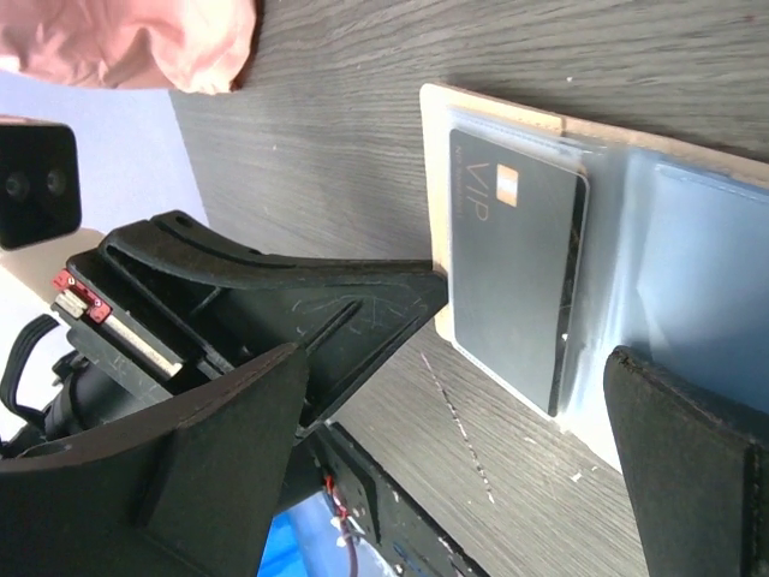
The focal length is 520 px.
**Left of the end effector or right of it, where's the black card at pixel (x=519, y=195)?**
Right, I think.

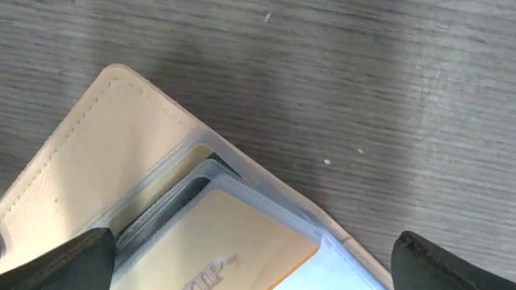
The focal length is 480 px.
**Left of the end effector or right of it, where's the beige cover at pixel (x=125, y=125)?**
Left, I think.

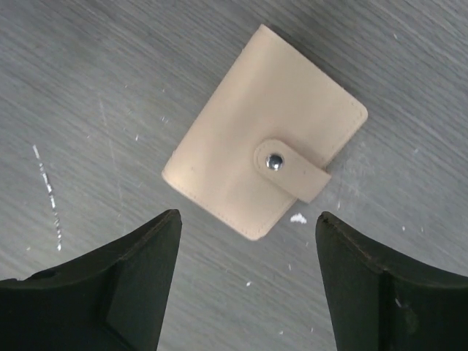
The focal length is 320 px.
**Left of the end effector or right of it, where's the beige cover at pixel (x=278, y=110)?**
Right, I think.

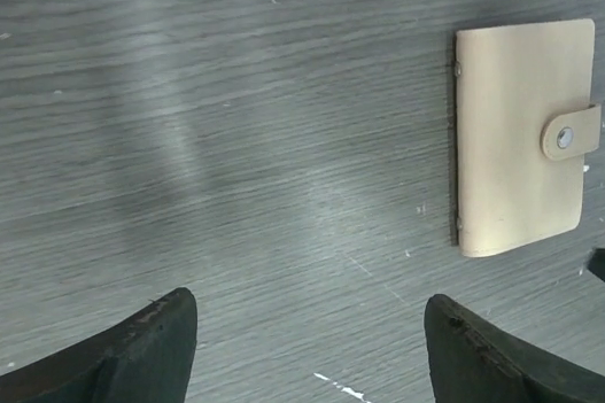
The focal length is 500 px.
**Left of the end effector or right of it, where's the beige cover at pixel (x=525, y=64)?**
Right, I think.

